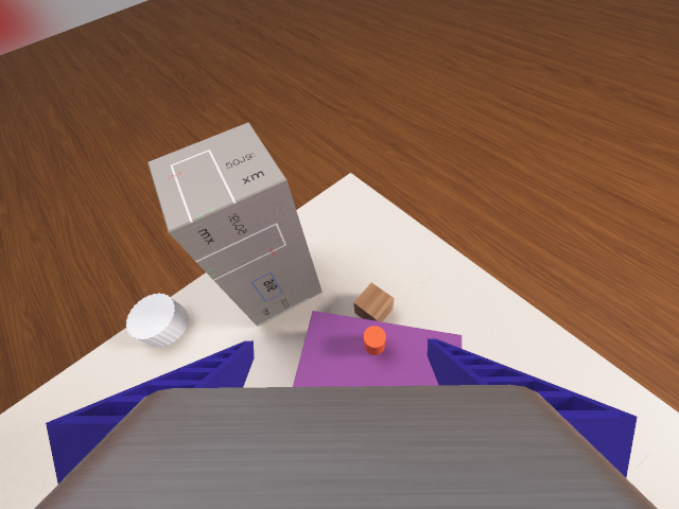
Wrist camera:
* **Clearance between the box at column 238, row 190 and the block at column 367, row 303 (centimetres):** 4.0 centimeters
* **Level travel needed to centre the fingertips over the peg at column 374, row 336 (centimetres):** 3.6 centimeters
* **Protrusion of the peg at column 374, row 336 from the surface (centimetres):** 2.1 centimeters
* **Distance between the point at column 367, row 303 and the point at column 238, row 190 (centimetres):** 15.1 centimeters
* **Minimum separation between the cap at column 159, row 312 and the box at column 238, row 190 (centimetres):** 5.8 centimeters
